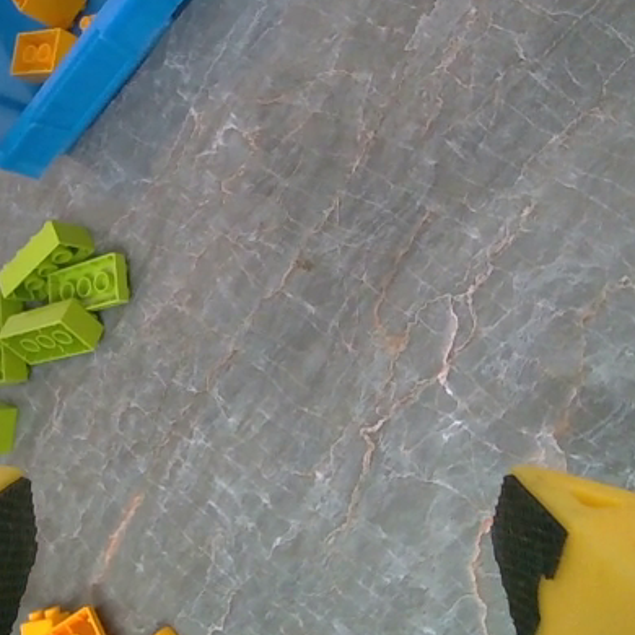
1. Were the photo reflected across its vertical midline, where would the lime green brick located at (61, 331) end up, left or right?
right
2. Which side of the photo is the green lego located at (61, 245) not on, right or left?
right
